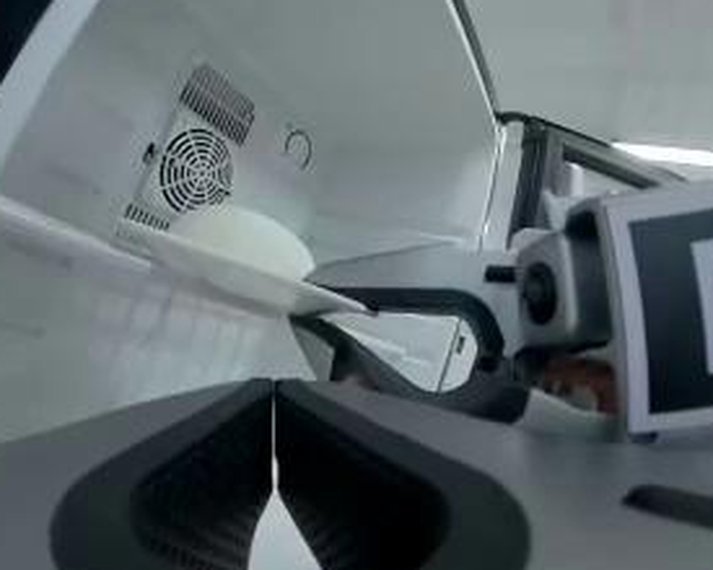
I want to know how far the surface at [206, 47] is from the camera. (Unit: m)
That's 0.291m.
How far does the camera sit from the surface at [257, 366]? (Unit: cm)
45.0cm.
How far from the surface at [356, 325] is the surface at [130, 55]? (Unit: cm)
About 32.9cm.
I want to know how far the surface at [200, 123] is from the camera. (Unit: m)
Roughly 0.311m.
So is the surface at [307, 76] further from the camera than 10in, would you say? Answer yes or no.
Yes
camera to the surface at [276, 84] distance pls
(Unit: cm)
About 36.6cm from the camera.
